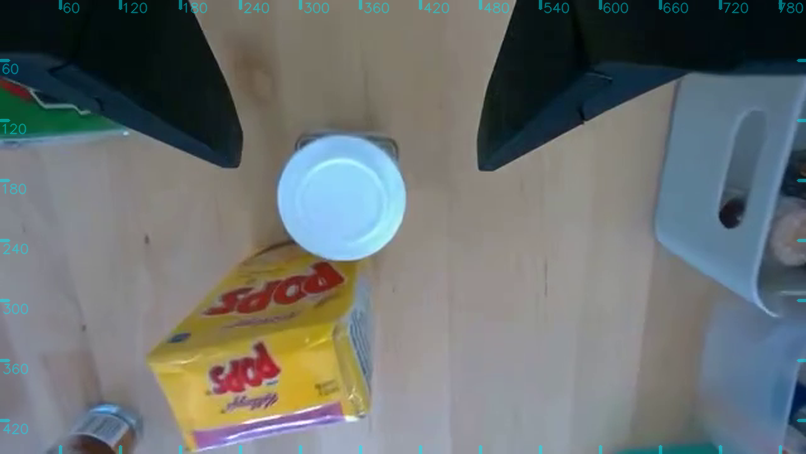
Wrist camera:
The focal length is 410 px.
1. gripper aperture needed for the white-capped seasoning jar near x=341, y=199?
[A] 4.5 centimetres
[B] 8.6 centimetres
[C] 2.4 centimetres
[A] 4.5 centimetres
